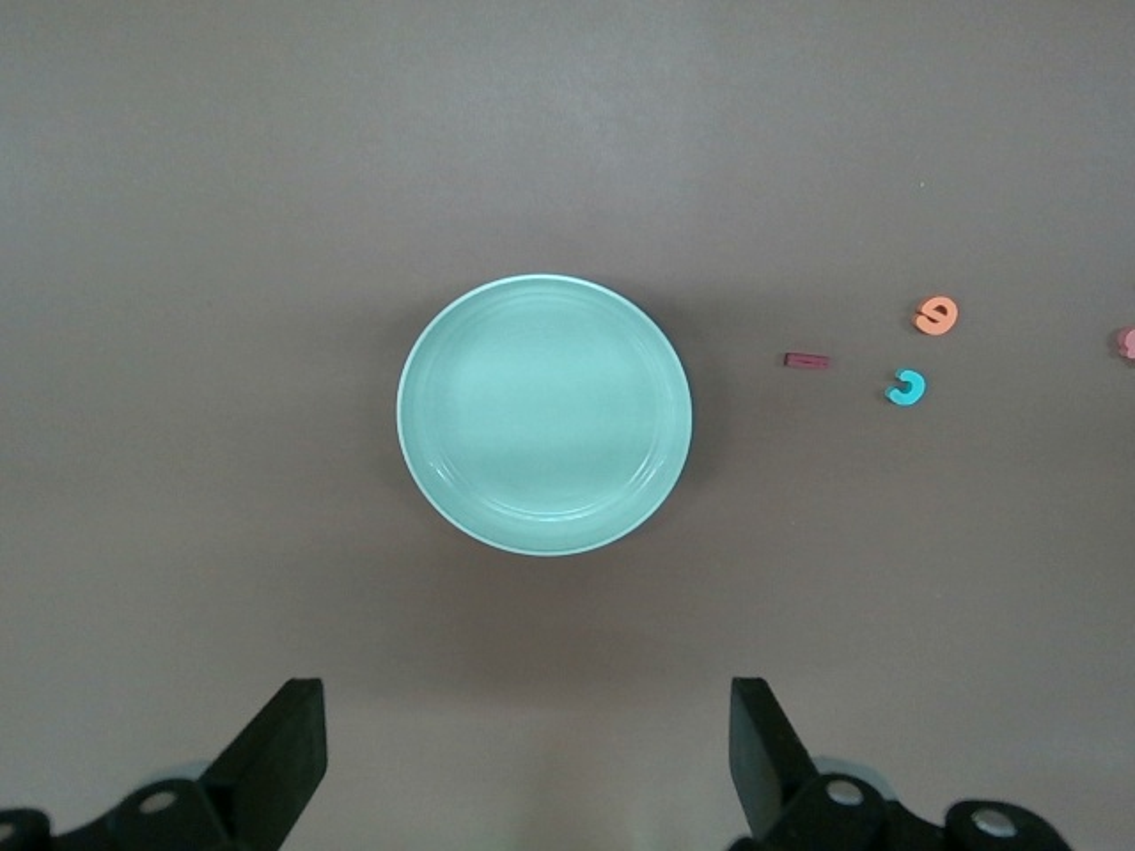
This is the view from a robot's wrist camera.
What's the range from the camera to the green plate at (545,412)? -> Roughly 18.8 in.
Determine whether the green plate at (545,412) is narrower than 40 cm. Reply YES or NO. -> YES
